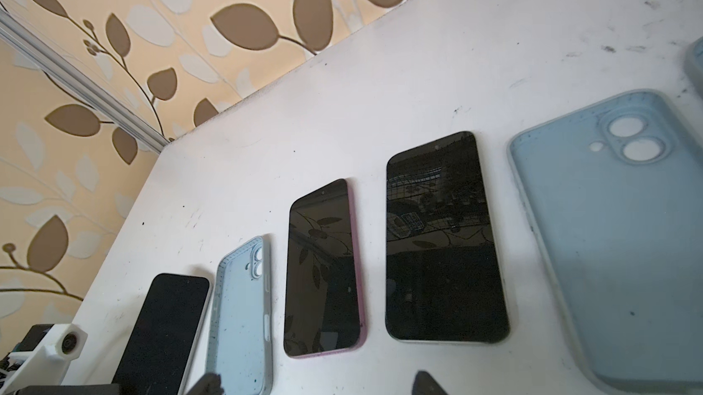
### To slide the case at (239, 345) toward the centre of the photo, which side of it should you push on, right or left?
Left

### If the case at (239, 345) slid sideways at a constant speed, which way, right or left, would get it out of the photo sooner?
Left

